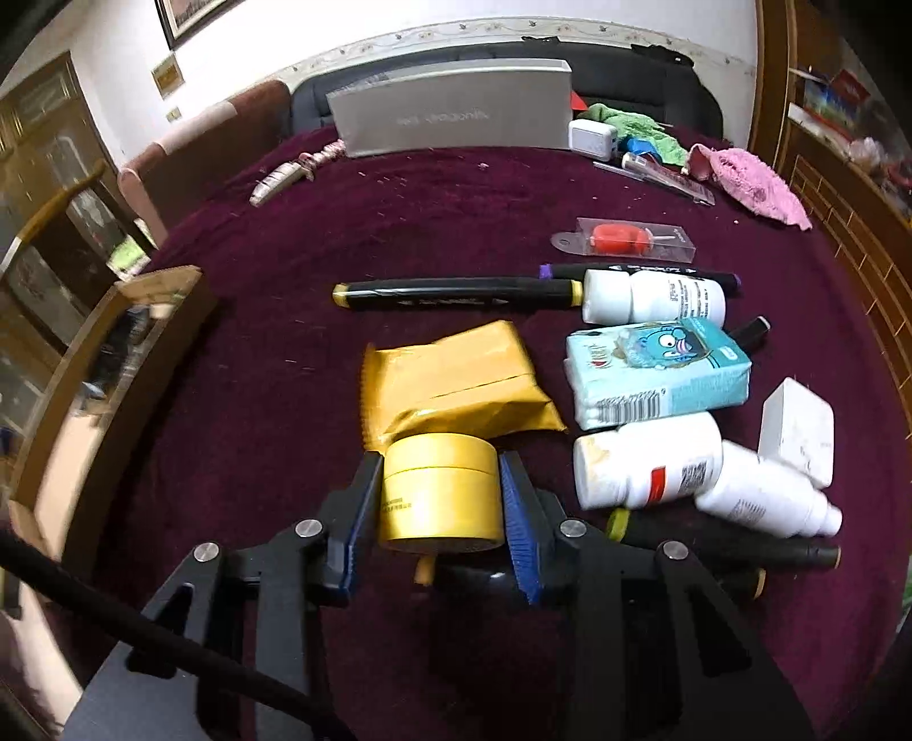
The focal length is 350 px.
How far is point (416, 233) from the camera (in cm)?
24.9
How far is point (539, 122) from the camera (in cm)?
28.7
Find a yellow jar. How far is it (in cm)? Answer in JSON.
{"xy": [439, 493], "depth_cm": 9.3}
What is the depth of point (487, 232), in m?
0.236
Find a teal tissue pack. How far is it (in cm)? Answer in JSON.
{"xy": [656, 371], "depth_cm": 11.6}
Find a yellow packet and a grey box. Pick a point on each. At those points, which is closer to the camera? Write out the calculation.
Yellow packet: pixel (456, 382), depth ≈ 13.8 cm
Grey box: pixel (456, 117), depth ≈ 30.6 cm
Compare the depths: 13.8 < 30.6
Closer: yellow packet
